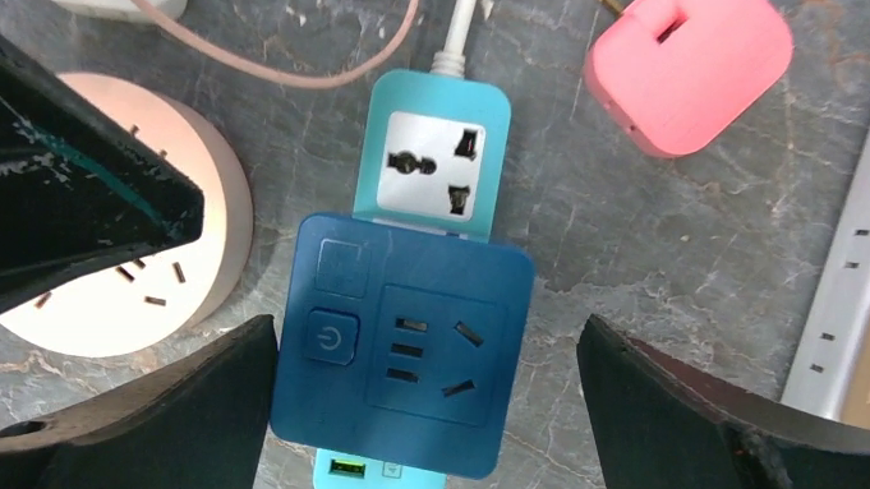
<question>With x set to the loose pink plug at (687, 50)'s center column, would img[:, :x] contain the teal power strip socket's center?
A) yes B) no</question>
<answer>A)</answer>
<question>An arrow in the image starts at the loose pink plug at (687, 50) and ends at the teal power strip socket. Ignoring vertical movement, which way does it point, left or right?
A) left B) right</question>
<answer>A)</answer>
